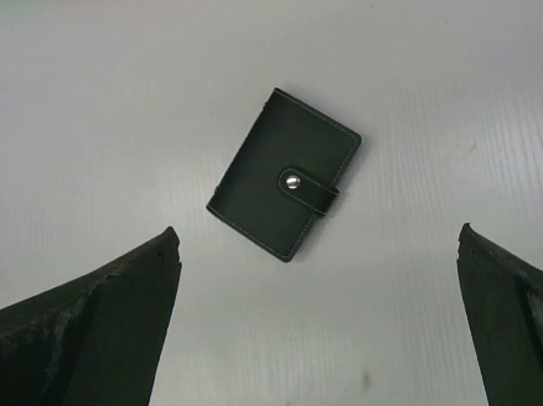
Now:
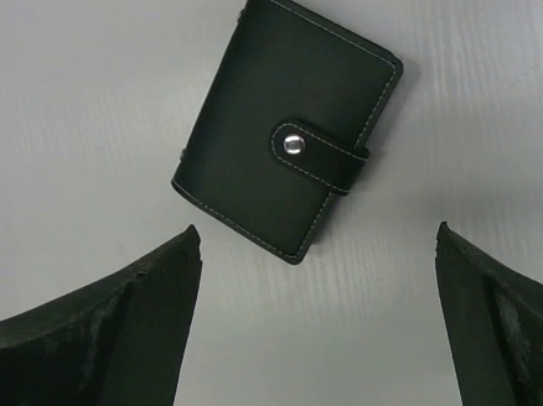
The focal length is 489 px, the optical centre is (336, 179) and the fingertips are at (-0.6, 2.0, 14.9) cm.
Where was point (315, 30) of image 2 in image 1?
[310, 116]
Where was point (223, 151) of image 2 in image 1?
[245, 186]
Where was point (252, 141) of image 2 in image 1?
[265, 180]
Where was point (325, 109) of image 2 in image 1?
[313, 162]
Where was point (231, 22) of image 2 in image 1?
[256, 109]
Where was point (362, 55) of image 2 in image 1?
[337, 131]
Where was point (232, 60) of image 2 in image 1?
[256, 131]
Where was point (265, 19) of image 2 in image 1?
[280, 107]
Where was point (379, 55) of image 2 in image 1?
[347, 132]
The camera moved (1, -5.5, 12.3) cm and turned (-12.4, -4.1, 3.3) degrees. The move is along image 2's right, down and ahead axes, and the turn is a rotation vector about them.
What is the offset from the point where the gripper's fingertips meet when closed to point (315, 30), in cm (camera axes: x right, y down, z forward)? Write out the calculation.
In image 1: (310, 116)
Lens distortion: small
Corrected for the turn = (310, 116) rotated by (12.4, 4.1, -3.3) degrees = (338, 4)
Shift in y = 4 − 30 = -26 px
Pixels from centre = 4 − 179 = -175 px
Depth = (focal length × move down − pixels from centre × move ahead) / shift = (489 × (-5.5) − (-175) × 12.3) / (-26) = (-2689.5 − (-2152.5)) / (-26) = -537 / (-26) = 20.7 cm
Right of the camera = (x − centre x) × depth / focal length = (315 − 336) × 20.7 / 489 = -0.9 cm
Down from the camera = (y − centre y) × depth / focal length = (30 − 179) × 20.7 / 489 = -6.3 cm
Offset = (right, down, depth) − fingertips = (-0.9, -6.3, 20.7) − (-0.6, 2.0, 14.9) = (-0.3, -8.3, 5.8) cm
If I closed now, would that point be between the fingertips? no
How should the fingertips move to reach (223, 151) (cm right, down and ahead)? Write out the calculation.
In image 1: (245, 186)
Lens distortion: small
Corrected for the turn = (245, 186) rotated by (12.4, 4.1, -3.3) degrees = (277, 84)
Shift in y = 84 − 151 = -67 px
Pixels from centre = 84 − 179 = -95 px
Depth = (focal length × move down − pixels from centre × move ahead) / shift = (489 × (-5.5) − (-95) × 12.3) / (-67) = (-2689.5 − (-1168.5)) / (-67) = -1521 / (-67) = 22.7 cm
Right of the camera = (x − centre x) × depth / focal length = (223 − 336) × 22.7 / 489 = -5.2 cm
Down from the camera = (y − centre y) × depth / focal length = (151 − 179) × 22.7 / 489 = -1.3 cm
Offset = (right, down, depth) − fingertips = (-5.2, -1.3, 22.7) − (-0.6, 2.0, 14.9) = (-4.6, -3.3, 7.8) cm
If I closed now, would that point be between the fingertips? no
